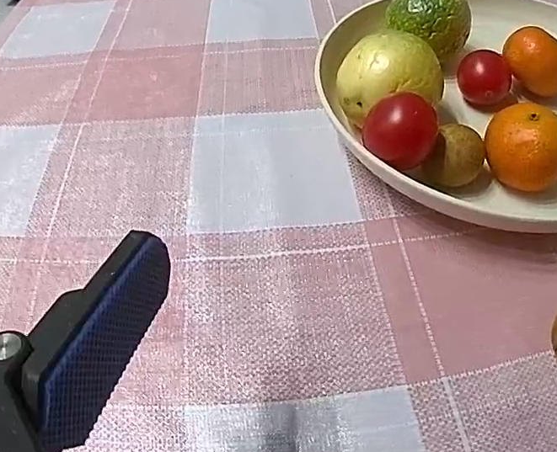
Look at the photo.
[INFO] the surface at x=302, y=128 depth estimate (centimetres): 30
[INFO] which farther the surface at x=228, y=383 vs the surface at x=522, y=129: surface at x=522, y=129
[INFO] Euclidean the surface at x=228, y=383–the surface at x=522, y=129 (centimetres): 18
[INFO] the surface at x=354, y=337 distance to camera (centimetres): 21
[INFO] farther one between the surface at x=161, y=432 and the surface at x=534, y=167: surface at x=534, y=167
[INFO] distance camera to the surface at x=28, y=288 (centimetres): 23
